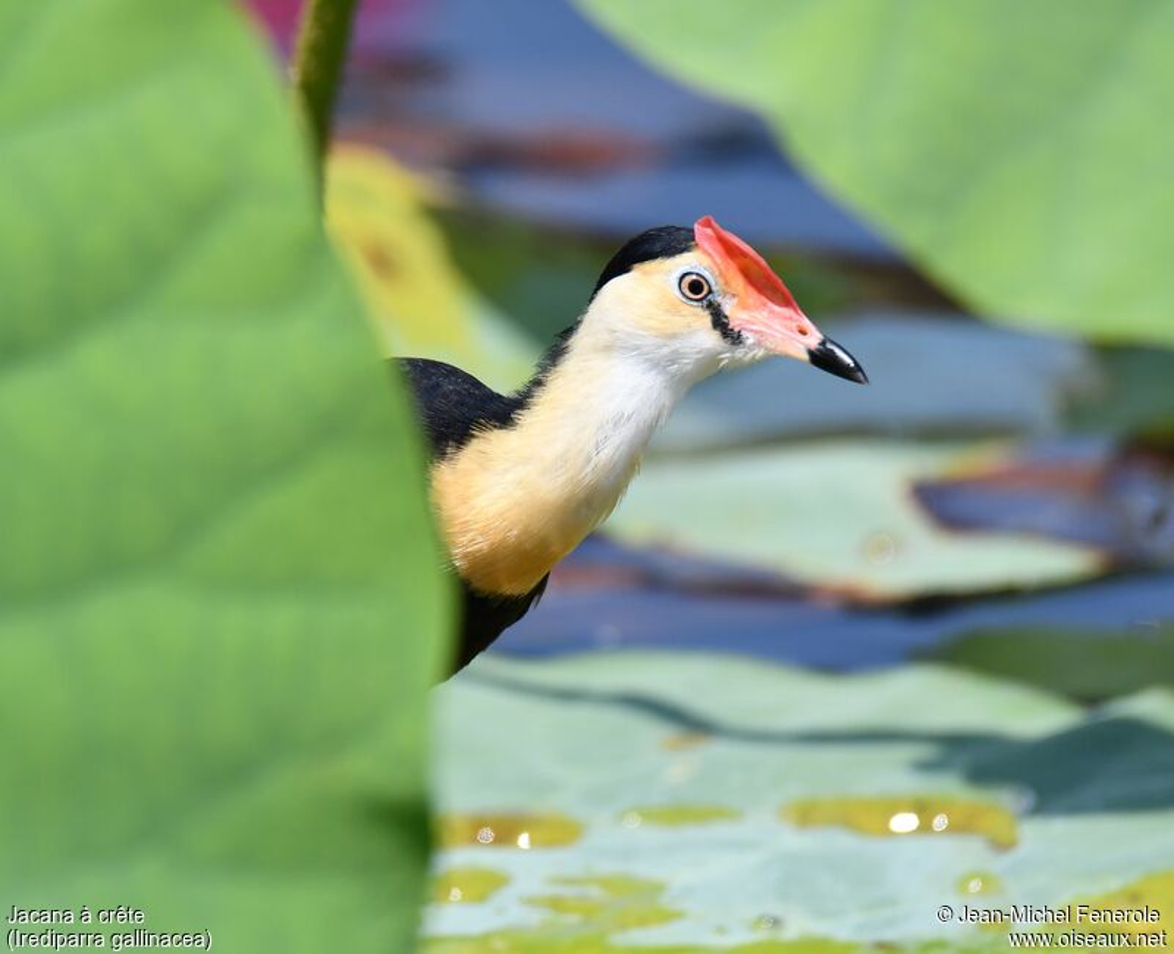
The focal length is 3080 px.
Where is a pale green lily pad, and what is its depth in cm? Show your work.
Position in the image: (834, 520)
Edge pixels: (631, 489), (1098, 559)
Size in the image = sqrt((1098 - 631)**2 + (559 - 489)**2) = 472 px
True size ~ 9.5 cm
Distance = focal length * true size / size in the image = 3080 * 9.5 / 472 = 62.0 cm
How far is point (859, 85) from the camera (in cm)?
36.0
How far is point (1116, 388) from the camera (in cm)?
69.8
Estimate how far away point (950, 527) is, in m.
0.624
